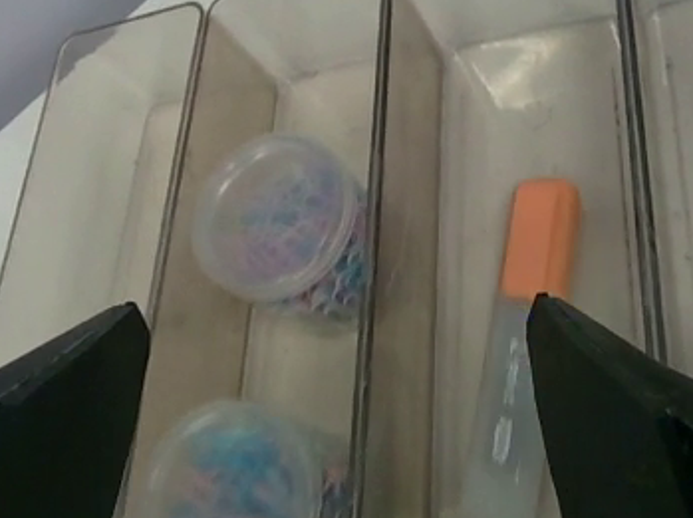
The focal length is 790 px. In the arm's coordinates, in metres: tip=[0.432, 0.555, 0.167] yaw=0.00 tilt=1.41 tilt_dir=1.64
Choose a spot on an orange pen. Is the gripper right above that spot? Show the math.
Orange pen: pixel (507, 447)
Spot straight below the gripper: (503, 458)
Gap right in the image ≈ 0.002 m
Gap up in the image ≈ 0.003 m
Image right, in the arm's axes = (cos(yaw), sin(yaw)) = (cos(0.00), sin(0.00)) = (1.000, 0.000)
Image up, in the arm's axes = (-sin(yaw), cos(yaw)) = (0.000, 1.000)
Move = gap right * image right + gap up * image up = 0.002 * (1.000, 0.000) + 0.003 * (0.000, 1.000) = (0.002, 0.003) m
Goal = tip + move = (0.432, 0.555) + (0.002, 0.003) = (0.434, 0.558) m
Distance to move = sqrt(0.002^2 + 0.003^2) = 0.004 m
Lined up (within 0.02 m)? 0.004 < 0.02, so yes
